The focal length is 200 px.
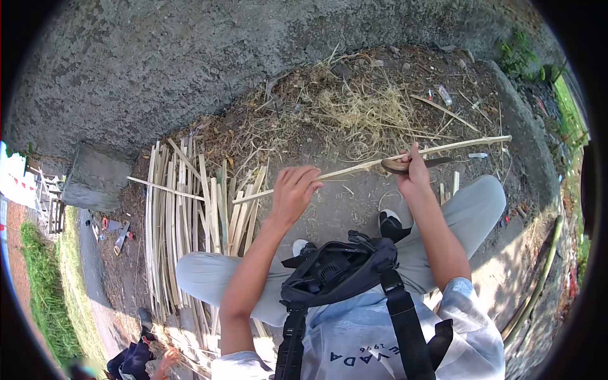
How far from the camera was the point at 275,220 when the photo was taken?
15.86 inches

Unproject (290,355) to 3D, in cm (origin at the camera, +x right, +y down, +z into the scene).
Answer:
(-1.0, 23.1, 20.0)

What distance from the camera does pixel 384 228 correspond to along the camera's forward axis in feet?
2.334

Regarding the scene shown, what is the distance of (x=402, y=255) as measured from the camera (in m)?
0.402

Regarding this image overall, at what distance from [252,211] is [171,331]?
1.134 meters

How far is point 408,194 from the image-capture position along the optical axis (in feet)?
1.123

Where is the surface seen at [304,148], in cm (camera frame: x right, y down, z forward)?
(3.1, -19.5, 89.9)

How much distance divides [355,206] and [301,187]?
47.5 cm

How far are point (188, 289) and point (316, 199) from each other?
0.619 m

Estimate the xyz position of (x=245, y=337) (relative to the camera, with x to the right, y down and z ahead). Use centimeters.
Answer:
(-9.9, 28.1, 28.7)

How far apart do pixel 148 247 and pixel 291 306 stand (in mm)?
1189

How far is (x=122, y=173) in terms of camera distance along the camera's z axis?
103.4 cm

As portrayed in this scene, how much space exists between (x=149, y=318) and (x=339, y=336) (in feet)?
5.024

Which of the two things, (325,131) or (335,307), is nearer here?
(335,307)

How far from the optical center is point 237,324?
298 mm

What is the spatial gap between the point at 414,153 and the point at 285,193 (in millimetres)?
296

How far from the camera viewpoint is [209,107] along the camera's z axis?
1013 mm

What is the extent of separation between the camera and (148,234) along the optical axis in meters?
0.973

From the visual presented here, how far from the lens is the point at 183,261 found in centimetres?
39.0

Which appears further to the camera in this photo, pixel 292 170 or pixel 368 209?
pixel 368 209
